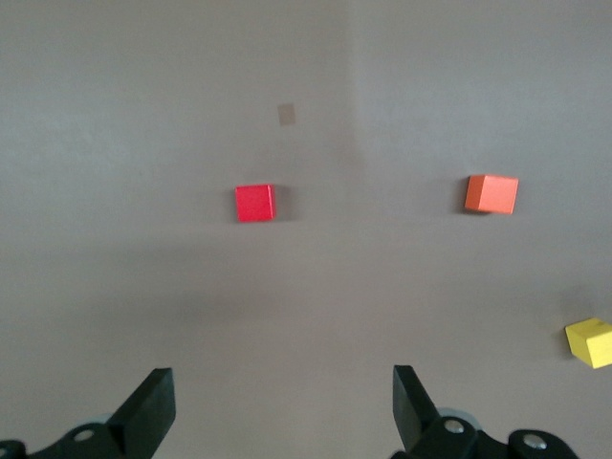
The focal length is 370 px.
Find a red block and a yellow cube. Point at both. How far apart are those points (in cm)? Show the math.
Red block: at (255, 205), depth ≈ 51.7 cm
Yellow cube: at (589, 337), depth ≈ 53.8 cm
Gap in the image plane ≈ 52.1 cm
Depth gap = 53.8 − 51.7 = 2.1 cm
Distance = √(gap in the image plane² + depth gap²) = √(52.1² + 2.1²) = 52.1 cm
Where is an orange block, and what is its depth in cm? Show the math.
Pixel: (491, 193)
Edge pixels: (489, 211), (493, 175)
Span in pixels = √((493 − 489)² + (211 − 175)²) = 36 px
True span ≈ 4.9 cm
Depth = focal length × true span ÷ span in pixels = 370 × 4.9 ÷ 36 = 50.4 cm
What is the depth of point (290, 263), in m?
0.57
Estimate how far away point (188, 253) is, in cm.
56.8
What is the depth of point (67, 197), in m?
0.56
